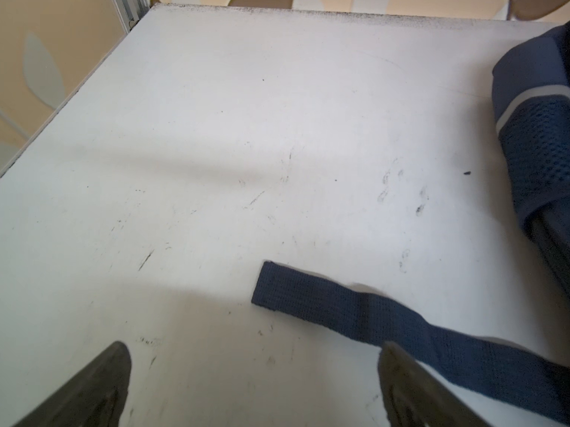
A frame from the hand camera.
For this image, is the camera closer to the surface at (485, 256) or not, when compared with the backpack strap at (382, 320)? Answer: No.
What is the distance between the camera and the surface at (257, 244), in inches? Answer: About 6.4 in.
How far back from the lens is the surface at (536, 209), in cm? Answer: About 15.1 cm.
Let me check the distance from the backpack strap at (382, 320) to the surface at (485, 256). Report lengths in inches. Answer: About 3.1 in.
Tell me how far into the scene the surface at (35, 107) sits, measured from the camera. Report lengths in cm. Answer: About 23.6 cm.
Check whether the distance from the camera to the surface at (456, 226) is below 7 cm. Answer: No.
